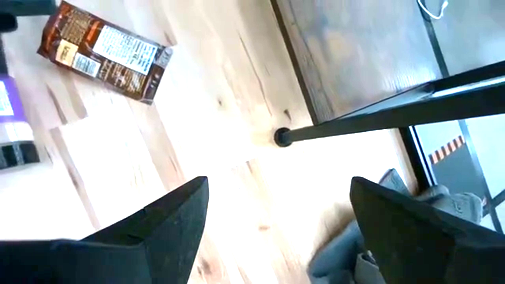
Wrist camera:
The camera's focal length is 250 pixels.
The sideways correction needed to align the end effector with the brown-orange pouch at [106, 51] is 189 millimeters to the left.
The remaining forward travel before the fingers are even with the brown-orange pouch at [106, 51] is 223 millimeters.
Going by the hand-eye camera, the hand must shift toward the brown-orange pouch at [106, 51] up.
